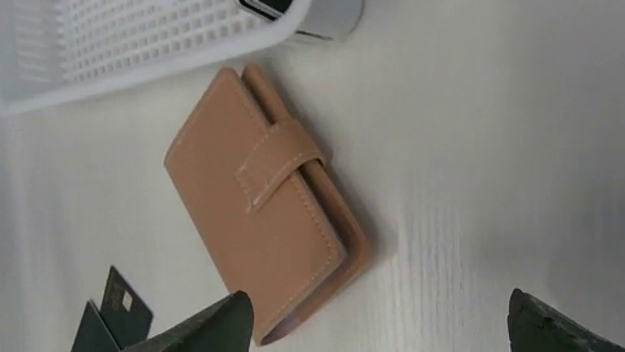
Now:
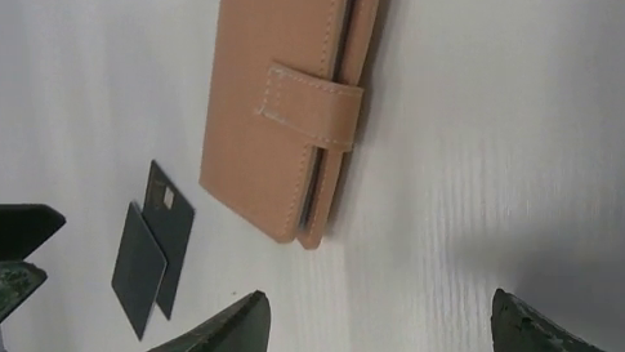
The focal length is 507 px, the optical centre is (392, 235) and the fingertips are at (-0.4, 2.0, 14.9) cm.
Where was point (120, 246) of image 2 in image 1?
[74, 342]
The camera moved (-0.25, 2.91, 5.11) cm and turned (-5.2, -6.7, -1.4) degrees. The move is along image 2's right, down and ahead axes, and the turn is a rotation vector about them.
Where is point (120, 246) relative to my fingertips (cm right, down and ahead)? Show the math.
Same point in image 1: (74, 342)
Lens distortion: small
With the camera's turn undone = (74, 342) rotated by (5.2, 6.7, 1.4) degrees = (153, 283)
Disparity in y = 283 - 246 = 37 px
Pixels from centre = 283 - 235 = 48 px
Depth = (focal length * move down - pixels from centre * move ahead) / disparity = (507 * 2.91 - 48 * 5.11) / 37 = (1475.37 - 245.28) / 37 = 1230.09 / 37 = 33.2 cm
Right of the camera ~ -18.0 cm
Down from the camera ~ 0.8 cm
From the fingertips = (right, down, depth) - fingertips = (-18.0, 0.8, 33.2) - (-0.4, 2.0, 14.9) = (-17.6, -1.2, 18.3) cm
If I closed now, would that point be between the fingertips? no
